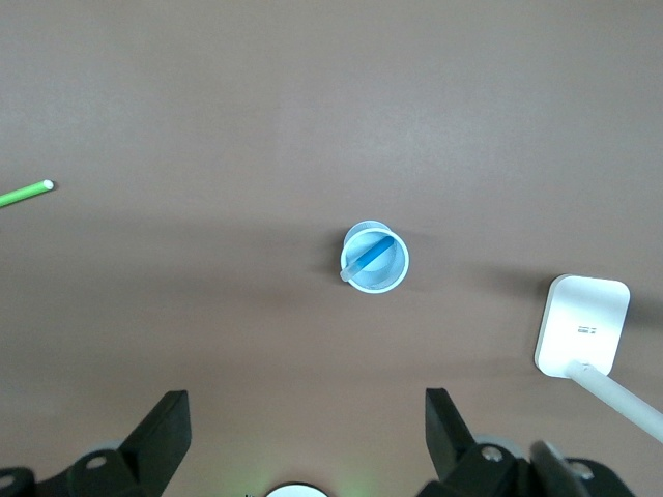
Depth of the spot at 640,443 minus depth of the spot at 107,17?
Answer: 10.1 cm.
the depth at the spot at 203,480?
Answer: 70.8 cm.
What's the distance from my viewpoint to the spot at 413,65?
Answer: 58.1 cm.
What depth would a depth sensor at the camera report for the spot at 609,327?
Answer: 62.6 cm.
how far away is the spot at 479,47 from the camera in this shot
Answer: 57.4 cm.
please estimate depth for the spot at 422,242
Answer: 62.6 cm.
